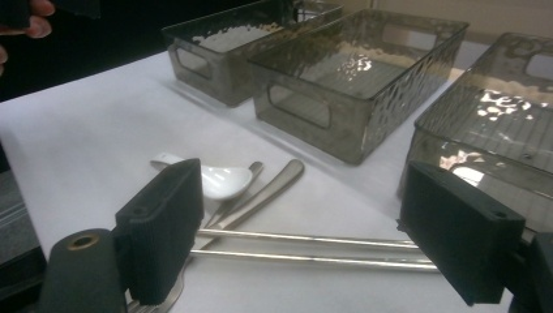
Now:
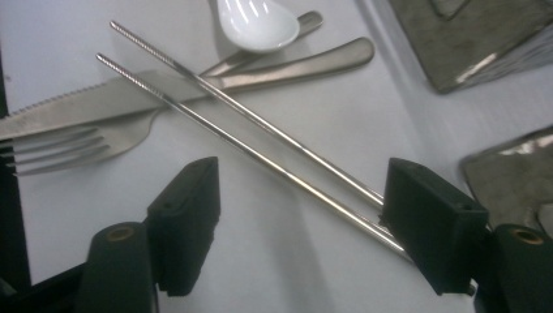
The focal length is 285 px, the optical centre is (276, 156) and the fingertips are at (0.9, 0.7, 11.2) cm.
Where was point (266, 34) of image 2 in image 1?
[233, 185]
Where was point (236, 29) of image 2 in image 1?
[214, 191]
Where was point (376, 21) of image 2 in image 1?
[294, 149]
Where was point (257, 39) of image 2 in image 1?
[229, 191]
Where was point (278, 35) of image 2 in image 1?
[241, 182]
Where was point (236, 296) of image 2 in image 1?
out of view
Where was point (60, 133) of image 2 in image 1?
out of view
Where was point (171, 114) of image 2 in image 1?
[194, 264]
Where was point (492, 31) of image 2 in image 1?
[354, 120]
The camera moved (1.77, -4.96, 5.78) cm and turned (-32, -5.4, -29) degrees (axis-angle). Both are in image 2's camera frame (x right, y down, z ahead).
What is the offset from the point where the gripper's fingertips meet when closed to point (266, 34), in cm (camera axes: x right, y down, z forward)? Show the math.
Match in image 1: (233, 185)
Lens distortion: small
Corrected for the turn = (233, 185) rotated by (32, 5.4, 29) degrees = (290, 2)
Parallax in y = 2 - 34 = -32 px
Pixels from centre = 2 - 156 = -154 px
Depth = (focal length × move down - pixels from centre × move ahead) / parallax = (285 × (-4.96) - (-154) × 5.78) / (-32) = (-1413.6 - (-890.12)) / (-32) = -523.48 / (-32) = 16.4 cm
Right of the camera = (x - centre x) × depth / focal length = (266 - 276) × 16.4 / 285 = -0.6 cm
Down from the camera = (y - centre y) × depth / focal length = (34 - 156) × 16.4 / 285 = -7.0 cm
From the fingertips = (right, down, depth) - fingertips = (-0.6, -7.0, 16.4) - (0.9, 0.7, 11.2) = (-1.5, -7.7, 5.2) cm
Between the fingers? no
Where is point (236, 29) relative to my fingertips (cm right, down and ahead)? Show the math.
Match in image 1: (214, 191)
Lens distortion: small
Corrected for the turn = (214, 191) rotated by (32, 5.4, 29) degrees = (269, -2)
Parallax in x = 269 - 236 = 33 px
Pixels from centre = 269 - 276 = -7 px
Depth = (focal length × move right - pixels from centre × move ahead) / parallax = (285 × 1.77 - (-7) × 5.78) / 33 = (504.45 - (-40.46)) / 33 = 544.91 / 33 = 16.5 cm
Right of the camera = (x - centre x) × depth / focal length = (236 - 276) × 16.5 / 285 = -2.3 cm
Down from the camera = (y - centre y) × depth / focal length = (29 - 156) × 16.5 / 285 = -7.4 cm
From the fingertips = (right, down, depth) - fingertips = (-2.3, -7.4, 16.5) - (0.9, 0.7, 11.2) = (-3.2, -8.1, 5.3) cm
Between the fingers? no
